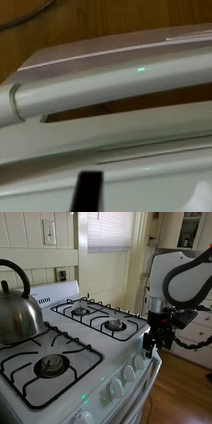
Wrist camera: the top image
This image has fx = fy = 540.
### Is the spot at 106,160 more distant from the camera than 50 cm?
No

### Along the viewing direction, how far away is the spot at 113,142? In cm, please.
Around 31.2 cm

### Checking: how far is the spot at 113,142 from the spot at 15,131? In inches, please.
Around 3.3 in

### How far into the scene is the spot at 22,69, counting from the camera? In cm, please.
Around 73.9 cm

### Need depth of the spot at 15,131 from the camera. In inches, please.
Around 14.3 in

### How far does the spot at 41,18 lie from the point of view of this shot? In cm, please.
Around 103.7 cm

